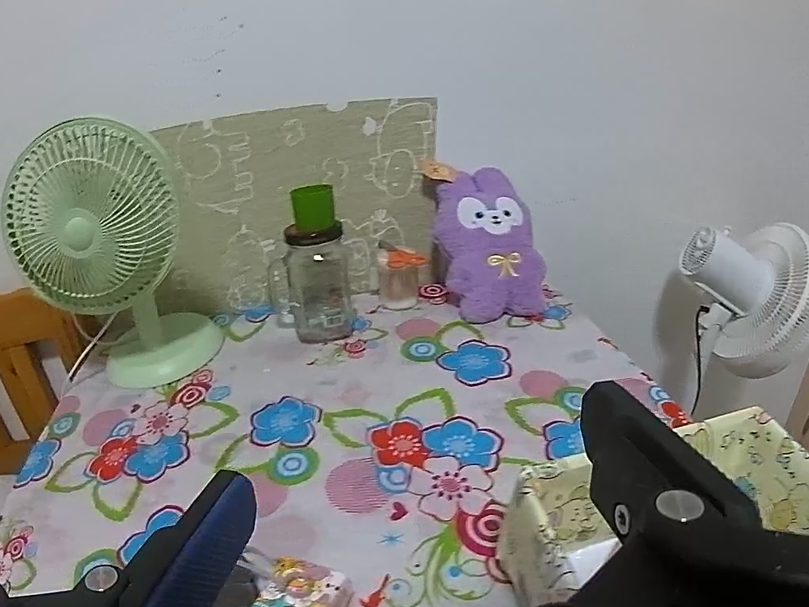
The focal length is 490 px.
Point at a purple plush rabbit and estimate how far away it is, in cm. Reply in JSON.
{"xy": [483, 233], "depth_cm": 62.3}
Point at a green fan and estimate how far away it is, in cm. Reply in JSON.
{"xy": [89, 196], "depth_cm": 35.6}
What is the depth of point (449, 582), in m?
0.304
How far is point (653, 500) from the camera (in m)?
0.064
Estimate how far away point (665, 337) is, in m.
0.954
